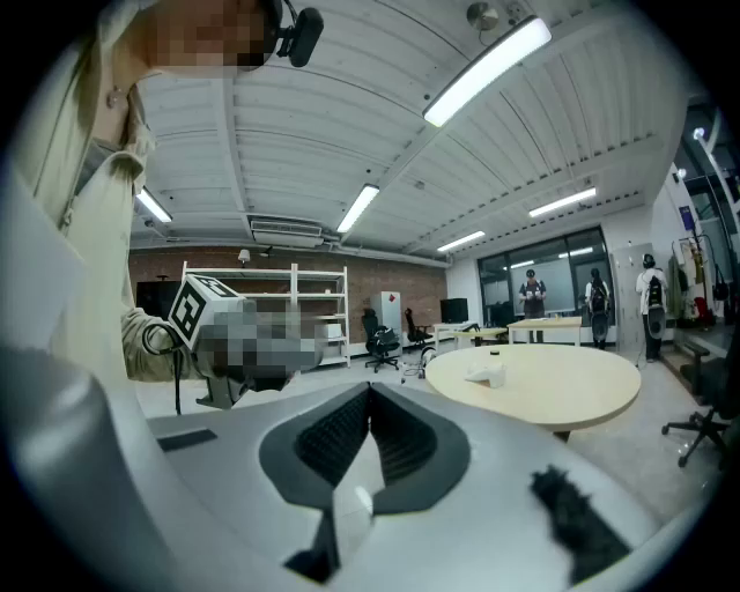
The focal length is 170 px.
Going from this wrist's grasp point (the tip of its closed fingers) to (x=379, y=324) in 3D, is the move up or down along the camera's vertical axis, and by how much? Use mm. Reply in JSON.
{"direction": "down", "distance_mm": 571}

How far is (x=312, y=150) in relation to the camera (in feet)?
5.46

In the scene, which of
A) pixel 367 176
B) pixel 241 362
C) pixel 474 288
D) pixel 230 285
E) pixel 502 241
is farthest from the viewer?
pixel 474 288

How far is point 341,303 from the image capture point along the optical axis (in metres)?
3.93

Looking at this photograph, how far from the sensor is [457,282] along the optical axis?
18.204 feet

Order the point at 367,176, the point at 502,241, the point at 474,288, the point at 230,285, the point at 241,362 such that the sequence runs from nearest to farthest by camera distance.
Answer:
the point at 241,362, the point at 367,176, the point at 230,285, the point at 502,241, the point at 474,288

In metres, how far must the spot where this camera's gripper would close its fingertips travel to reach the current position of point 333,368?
3.56

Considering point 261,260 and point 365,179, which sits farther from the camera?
point 261,260

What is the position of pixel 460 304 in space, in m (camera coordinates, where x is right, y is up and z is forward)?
(1.712, -0.133, 3.189)

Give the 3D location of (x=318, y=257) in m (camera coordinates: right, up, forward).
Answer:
(-1.307, 0.979, 4.049)

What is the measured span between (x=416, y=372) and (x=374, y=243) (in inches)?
135.05

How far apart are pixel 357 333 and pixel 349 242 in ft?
7.82

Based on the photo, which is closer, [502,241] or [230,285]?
[230,285]

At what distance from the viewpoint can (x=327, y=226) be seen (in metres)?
3.59

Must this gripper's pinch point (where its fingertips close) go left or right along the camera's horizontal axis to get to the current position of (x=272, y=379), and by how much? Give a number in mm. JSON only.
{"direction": "left", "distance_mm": 136}

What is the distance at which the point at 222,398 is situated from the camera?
162 millimetres

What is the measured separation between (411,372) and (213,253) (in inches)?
190.31

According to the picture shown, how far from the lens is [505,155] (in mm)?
1587

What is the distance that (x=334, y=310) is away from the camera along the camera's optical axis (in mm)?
4001

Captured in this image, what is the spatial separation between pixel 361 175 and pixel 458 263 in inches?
178.68

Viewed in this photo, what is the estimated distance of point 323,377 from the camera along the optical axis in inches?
111.54

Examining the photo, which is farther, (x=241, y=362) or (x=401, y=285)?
(x=401, y=285)

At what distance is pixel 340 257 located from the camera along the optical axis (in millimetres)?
4286

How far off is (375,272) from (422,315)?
6.576 feet

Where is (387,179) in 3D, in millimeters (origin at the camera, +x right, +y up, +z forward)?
(202, 1579, 2071)

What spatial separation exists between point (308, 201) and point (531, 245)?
5559 mm

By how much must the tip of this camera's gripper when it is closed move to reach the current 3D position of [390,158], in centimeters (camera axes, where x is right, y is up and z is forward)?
(23.1, 184.0, 178.8)
